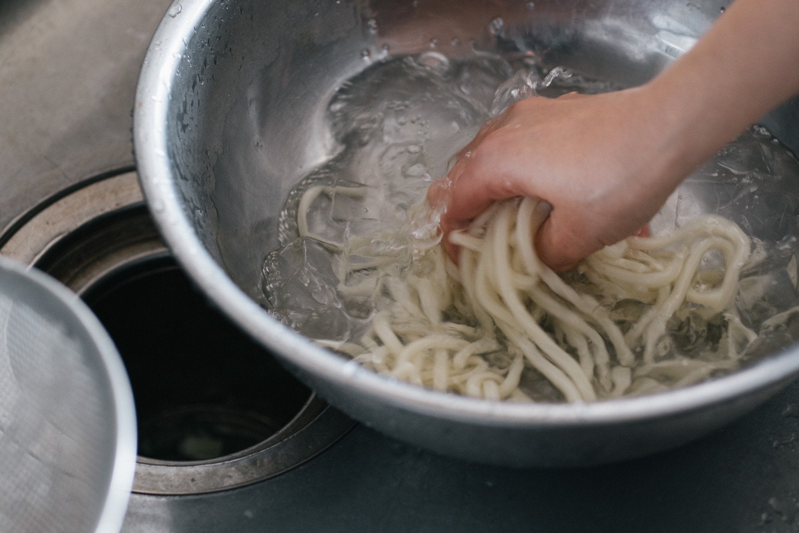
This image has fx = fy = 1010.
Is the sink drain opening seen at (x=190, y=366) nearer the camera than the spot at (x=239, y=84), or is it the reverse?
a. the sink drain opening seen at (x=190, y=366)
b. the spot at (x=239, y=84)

b

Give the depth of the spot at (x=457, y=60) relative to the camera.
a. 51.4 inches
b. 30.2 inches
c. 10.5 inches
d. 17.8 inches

d

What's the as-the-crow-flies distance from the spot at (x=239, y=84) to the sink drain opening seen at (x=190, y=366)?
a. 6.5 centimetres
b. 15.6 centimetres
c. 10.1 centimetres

b

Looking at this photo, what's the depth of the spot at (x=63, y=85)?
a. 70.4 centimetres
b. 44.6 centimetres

b

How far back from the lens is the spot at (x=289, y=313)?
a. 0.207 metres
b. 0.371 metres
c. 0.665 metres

b

